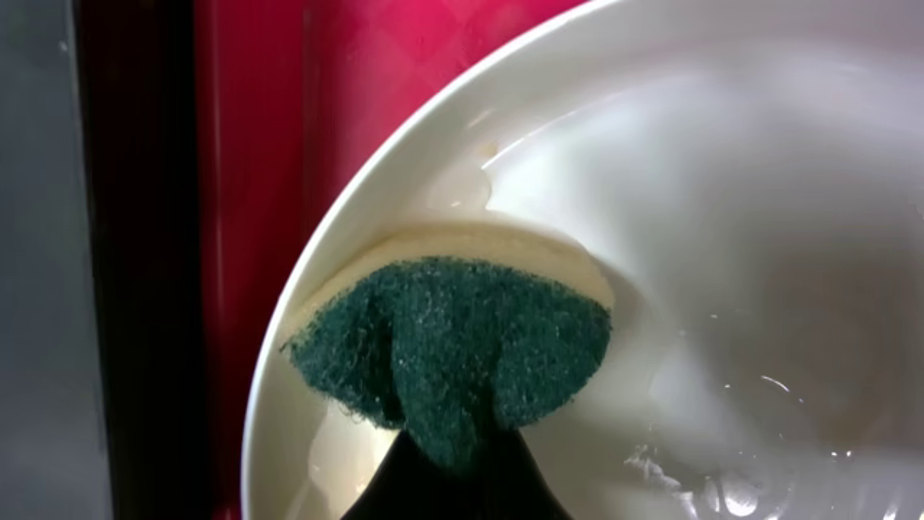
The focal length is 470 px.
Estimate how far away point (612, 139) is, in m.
0.09
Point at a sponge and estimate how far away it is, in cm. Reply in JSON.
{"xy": [451, 338], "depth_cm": 7.6}
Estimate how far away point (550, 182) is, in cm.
8.9
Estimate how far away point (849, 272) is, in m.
0.09
